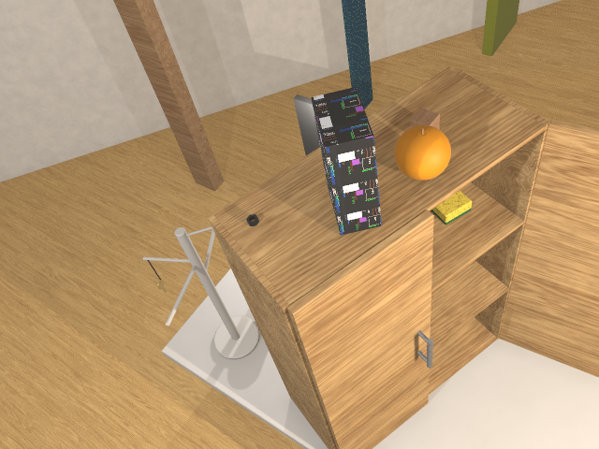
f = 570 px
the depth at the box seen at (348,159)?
0.70 m
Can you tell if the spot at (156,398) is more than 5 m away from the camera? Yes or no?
no
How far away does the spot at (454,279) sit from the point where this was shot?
1.28 m
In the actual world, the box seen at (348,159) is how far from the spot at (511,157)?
0.43 m
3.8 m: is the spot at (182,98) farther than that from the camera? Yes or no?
no
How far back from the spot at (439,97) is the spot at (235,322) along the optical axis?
0.62 m
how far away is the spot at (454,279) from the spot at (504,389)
0.31 m
